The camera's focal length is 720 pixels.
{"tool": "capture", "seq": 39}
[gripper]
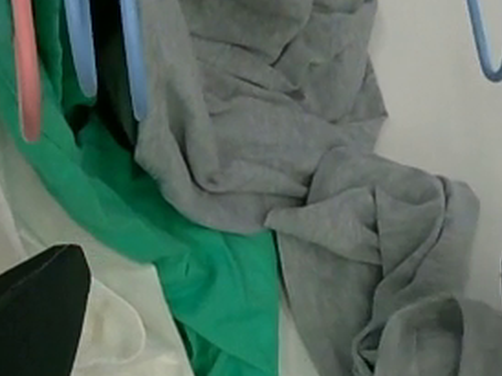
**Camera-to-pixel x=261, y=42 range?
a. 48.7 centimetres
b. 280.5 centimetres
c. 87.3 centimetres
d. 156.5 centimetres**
a

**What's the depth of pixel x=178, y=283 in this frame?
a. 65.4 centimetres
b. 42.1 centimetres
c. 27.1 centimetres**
b

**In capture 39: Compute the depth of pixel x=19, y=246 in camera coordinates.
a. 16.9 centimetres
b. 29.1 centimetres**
b

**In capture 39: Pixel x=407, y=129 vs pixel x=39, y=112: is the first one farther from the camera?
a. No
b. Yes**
b

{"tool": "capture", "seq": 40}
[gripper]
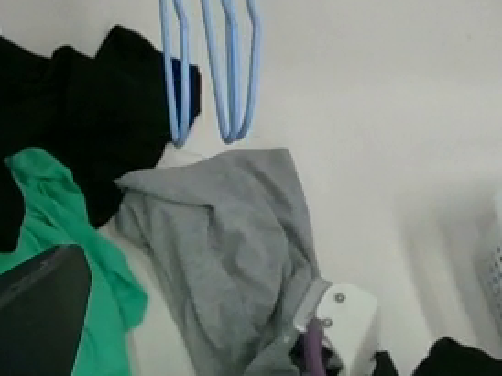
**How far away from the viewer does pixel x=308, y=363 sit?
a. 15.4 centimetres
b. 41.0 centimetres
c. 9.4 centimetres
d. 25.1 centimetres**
b

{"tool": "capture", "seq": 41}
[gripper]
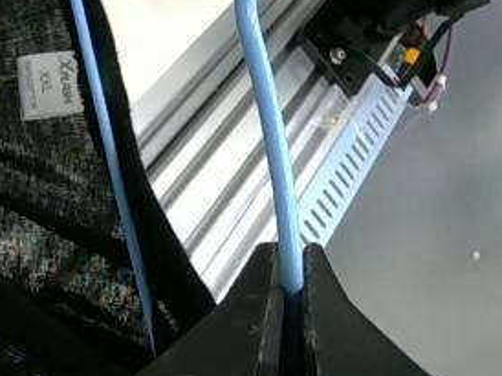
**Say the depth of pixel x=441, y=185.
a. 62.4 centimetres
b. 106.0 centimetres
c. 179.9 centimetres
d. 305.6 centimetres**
a

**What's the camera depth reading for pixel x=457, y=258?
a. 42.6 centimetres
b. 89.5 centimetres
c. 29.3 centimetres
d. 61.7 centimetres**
d

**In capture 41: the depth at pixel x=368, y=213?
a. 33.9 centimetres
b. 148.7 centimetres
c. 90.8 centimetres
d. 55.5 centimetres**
d

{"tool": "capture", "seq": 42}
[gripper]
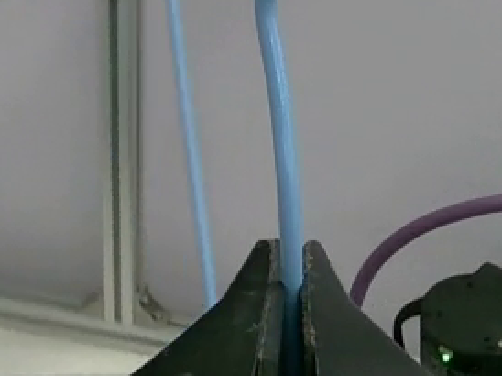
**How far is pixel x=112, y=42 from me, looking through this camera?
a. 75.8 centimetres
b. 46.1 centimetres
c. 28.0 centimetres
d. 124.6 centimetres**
a

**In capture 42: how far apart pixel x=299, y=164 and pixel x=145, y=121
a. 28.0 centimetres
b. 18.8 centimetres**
b

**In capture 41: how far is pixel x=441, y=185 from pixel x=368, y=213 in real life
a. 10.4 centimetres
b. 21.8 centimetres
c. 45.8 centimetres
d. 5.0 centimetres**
a

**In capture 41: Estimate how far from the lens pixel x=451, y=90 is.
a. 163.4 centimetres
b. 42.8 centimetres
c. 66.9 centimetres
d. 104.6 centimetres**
c

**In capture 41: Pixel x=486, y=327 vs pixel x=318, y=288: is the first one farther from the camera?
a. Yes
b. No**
a

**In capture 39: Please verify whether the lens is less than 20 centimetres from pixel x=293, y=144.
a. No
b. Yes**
a

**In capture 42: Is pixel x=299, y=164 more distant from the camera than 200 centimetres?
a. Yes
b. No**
b

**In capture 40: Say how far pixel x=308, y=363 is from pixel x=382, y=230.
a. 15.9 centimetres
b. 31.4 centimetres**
b

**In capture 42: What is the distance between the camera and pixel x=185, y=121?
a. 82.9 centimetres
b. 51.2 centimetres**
a

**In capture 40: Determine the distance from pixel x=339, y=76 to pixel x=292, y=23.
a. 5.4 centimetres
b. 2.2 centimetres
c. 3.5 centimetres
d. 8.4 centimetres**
d

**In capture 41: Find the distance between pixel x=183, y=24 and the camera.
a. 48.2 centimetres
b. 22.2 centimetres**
a

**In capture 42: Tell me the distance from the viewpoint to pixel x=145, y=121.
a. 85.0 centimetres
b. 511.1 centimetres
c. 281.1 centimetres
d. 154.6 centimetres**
a

